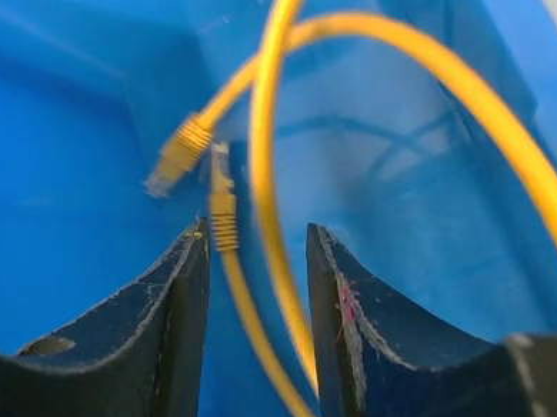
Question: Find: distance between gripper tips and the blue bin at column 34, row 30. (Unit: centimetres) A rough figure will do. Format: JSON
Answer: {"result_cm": 12}

